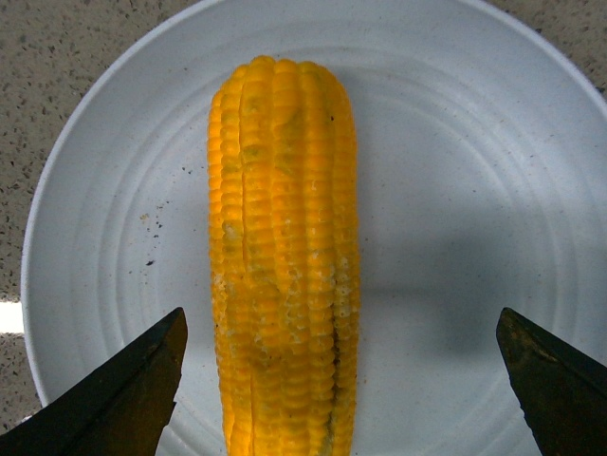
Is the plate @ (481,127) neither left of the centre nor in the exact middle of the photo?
yes

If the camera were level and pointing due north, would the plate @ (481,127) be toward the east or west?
east

